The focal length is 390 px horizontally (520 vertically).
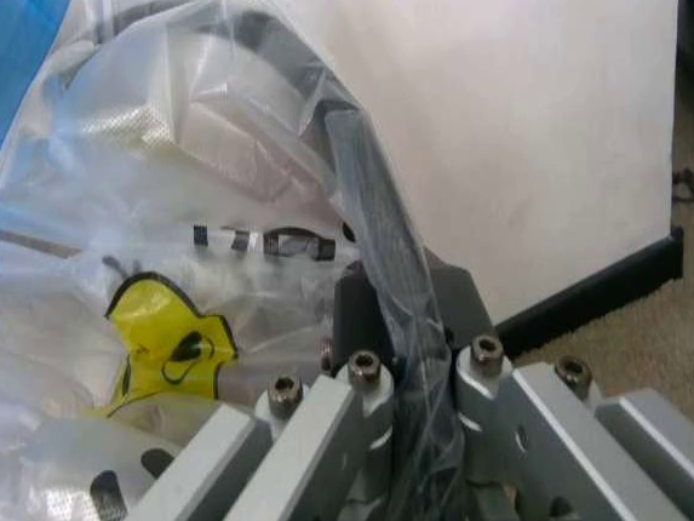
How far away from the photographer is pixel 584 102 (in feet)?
1.29

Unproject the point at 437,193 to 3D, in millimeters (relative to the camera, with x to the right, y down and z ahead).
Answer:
(96, -53, 415)

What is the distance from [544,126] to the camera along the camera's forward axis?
399 millimetres

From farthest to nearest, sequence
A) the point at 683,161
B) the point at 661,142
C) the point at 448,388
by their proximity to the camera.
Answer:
the point at 683,161, the point at 661,142, the point at 448,388

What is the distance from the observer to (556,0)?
0.35 m

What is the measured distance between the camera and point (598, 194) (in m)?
0.44

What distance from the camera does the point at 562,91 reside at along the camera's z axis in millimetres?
387

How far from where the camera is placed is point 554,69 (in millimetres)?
378

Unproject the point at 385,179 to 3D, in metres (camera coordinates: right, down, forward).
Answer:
(0.011, -0.016, 0.108)

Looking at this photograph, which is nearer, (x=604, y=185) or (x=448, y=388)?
(x=448, y=388)

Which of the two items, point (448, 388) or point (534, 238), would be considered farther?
point (534, 238)

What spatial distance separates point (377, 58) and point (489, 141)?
0.13 m

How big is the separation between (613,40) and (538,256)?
180 millimetres

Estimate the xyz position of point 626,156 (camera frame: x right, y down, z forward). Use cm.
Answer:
(30.5, -8.4, 42.3)

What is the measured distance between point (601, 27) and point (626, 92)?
0.211 ft

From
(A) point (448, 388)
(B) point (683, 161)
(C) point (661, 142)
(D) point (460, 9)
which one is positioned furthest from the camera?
(B) point (683, 161)

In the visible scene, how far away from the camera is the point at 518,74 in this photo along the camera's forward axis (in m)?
0.38

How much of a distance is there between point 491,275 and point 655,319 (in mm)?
209

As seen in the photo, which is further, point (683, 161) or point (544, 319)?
point (683, 161)

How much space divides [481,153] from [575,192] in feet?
0.40

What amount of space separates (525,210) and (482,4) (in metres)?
0.17

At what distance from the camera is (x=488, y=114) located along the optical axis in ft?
1.27

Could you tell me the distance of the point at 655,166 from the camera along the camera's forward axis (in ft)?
1.42
